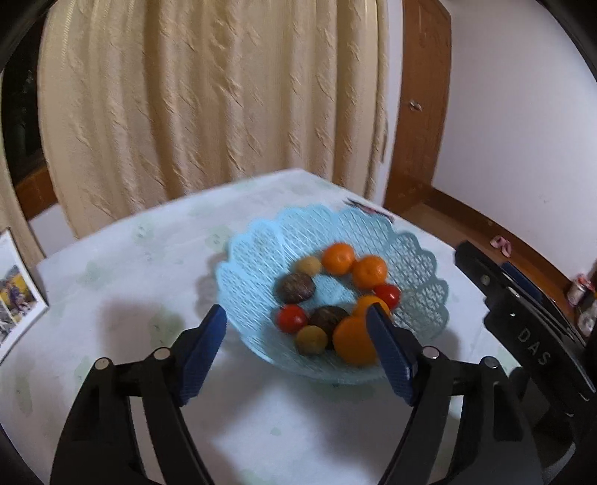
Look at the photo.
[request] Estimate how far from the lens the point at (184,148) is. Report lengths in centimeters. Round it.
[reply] 48 centimeters
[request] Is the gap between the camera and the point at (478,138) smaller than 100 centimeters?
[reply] no
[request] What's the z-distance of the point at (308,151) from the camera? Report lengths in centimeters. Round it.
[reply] 78 centimeters
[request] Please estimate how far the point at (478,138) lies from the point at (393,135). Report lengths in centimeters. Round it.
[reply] 115 centimeters
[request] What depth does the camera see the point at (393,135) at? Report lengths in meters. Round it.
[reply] 1.23 meters
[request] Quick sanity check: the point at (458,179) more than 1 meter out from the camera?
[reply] yes
